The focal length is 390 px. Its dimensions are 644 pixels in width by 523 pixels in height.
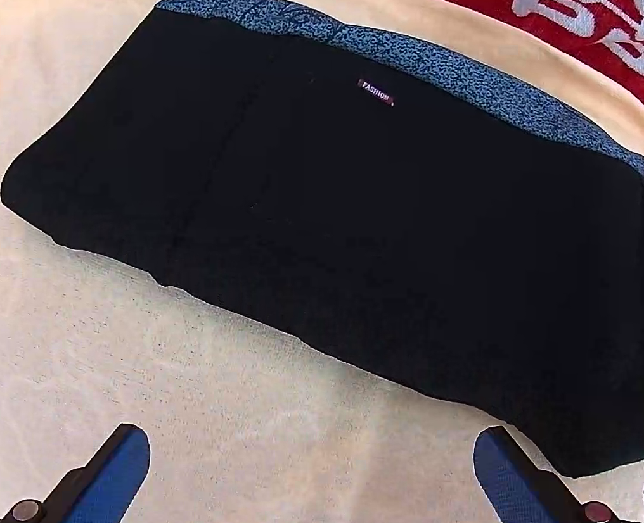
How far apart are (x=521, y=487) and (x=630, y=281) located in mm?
179

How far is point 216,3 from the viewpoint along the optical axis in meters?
0.19

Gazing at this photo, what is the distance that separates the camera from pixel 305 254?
6.66 inches

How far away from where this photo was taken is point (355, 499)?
16.0 centimetres

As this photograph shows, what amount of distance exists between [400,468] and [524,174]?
170 millimetres

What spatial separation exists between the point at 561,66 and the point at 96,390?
35.1 centimetres

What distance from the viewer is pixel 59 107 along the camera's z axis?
19.8 cm

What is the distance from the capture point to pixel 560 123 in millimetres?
205

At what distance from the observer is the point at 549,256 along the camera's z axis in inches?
7.29

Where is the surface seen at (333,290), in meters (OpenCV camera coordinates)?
(0.005, 0.012, 0.166)

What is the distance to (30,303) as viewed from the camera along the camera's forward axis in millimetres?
164

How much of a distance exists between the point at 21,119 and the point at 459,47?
0.994ft

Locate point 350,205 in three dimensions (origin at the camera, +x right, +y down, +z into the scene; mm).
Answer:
(13, -26, 180)

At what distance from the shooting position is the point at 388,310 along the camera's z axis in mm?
167

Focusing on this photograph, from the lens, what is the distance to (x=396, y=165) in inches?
7.53

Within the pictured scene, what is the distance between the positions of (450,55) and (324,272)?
0.15 metres

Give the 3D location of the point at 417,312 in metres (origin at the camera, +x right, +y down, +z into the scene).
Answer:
(0.042, 0.022, 0.168)

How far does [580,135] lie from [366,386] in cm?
20.3
